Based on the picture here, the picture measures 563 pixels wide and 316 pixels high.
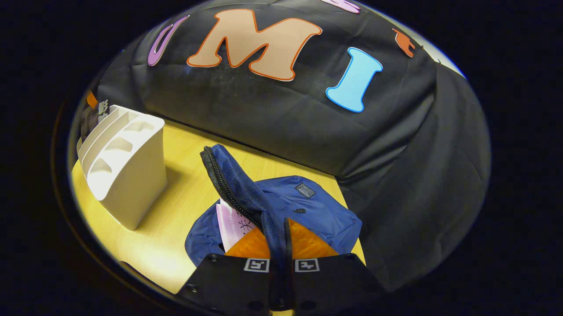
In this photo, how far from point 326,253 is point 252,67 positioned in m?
0.513

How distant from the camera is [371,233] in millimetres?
627

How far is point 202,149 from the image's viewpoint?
0.478 meters

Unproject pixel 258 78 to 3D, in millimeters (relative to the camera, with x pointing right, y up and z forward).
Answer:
(-76, 310, 379)

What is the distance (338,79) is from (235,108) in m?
0.382

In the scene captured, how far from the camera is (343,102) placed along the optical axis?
1.416 feet

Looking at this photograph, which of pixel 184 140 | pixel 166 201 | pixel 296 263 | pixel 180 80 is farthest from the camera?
pixel 184 140

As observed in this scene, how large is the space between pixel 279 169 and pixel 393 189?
623 millimetres

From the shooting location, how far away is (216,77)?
359mm

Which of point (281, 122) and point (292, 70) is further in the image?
point (281, 122)

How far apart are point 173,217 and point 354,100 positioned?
0.682 metres

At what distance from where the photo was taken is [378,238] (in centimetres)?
56.7

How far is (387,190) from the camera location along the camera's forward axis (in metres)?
0.605

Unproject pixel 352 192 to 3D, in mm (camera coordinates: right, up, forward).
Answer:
(404, -194, 718)

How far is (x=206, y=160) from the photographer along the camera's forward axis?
12.9cm

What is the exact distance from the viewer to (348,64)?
0.334m

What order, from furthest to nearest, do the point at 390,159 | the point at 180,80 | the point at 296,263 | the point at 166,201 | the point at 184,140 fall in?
the point at 390,159
the point at 184,140
the point at 180,80
the point at 166,201
the point at 296,263

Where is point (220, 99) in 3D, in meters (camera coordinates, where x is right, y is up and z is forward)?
(-0.221, 0.255, 0.426)

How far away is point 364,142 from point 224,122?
587 mm

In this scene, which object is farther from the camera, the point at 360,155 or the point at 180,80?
the point at 360,155

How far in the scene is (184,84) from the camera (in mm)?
357
